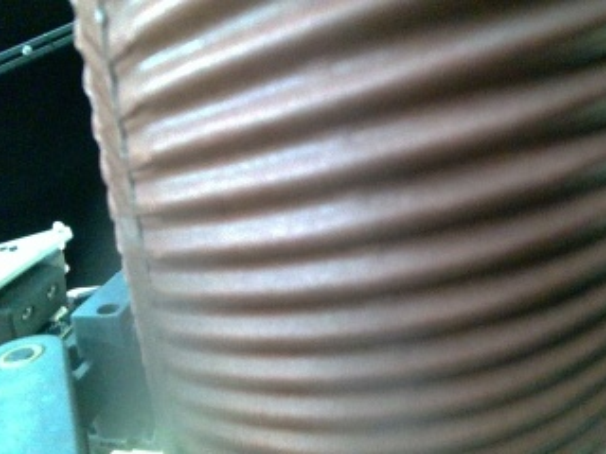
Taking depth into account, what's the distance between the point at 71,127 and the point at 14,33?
251 millimeters
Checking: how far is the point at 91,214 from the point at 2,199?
212 millimeters
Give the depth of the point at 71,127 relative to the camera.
1192 millimeters
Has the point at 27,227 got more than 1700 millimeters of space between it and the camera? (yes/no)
no
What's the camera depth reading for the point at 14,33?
1078 millimeters
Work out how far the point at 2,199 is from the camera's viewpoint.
1130 millimeters
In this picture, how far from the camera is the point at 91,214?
1258 millimeters
